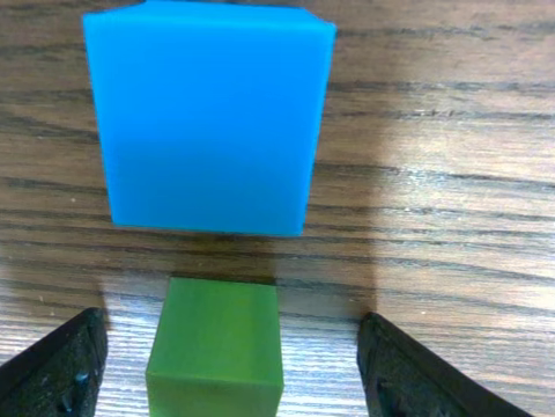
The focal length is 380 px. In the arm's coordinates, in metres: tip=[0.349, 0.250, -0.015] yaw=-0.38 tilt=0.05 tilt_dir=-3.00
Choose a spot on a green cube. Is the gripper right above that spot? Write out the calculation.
Green cube: pixel (214, 371)
Spot straight below the gripper: (230, 327)
Offset right in the picture ≈ -0.002 m
Offset up in the picture ≈ 0.015 m, ignoring height (the point only appears below the landing spot because of the viewpoint)
Picture right, in the arm's axes = (cos(yaw), sin(yaw)) = (cos(-0.38), sin(-0.38)) = (0.929, -0.371)
Picture up, in the arm's axes = (-sin(yaw), cos(yaw)) = (0.371, 0.929)
Move = offset right × picture right + offset up × picture up = -0.002 × (0.929, -0.371) + 0.015 × (0.371, 0.929) = (0.004, 0.015) m
New position = tip + move = (0.349, 0.250) + (0.004, 0.015) = (0.353, 0.265) m
Length of the move = √(0.004² + 0.015²) = 0.016 m
Lined up (within 0.02 m)? 0.016 < 0.02, so yes
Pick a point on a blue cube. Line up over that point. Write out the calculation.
Blue cube: pixel (209, 71)
Spot straight below the gripper: (230, 327)
Offset right in the picture ≈ -0.002 m
Offset up in the picture ≈ 0.069 m
Picture right, in the arm's axes = (cos(yaw), sin(yaw)) = (cos(-0.38), sin(-0.38)) = (0.929, -0.371)
Picture up, in the arm's axes = (-sin(yaw), cos(yaw)) = (0.371, 0.929)
Move = offset right × picture right + offset up × picture up = -0.002 × (0.929, -0.371) + 0.069 × (0.371, 0.929) = (0.024, 0.065) m
New position = tip + move = (0.349, 0.250) + (0.024, 0.065) = (0.373, 0.315) m
Length of the move = √(0.024² + 0.065²) = 0.069 m
Already lined up (within 0.02 m)? 0.069 ≥ 0.02, so no
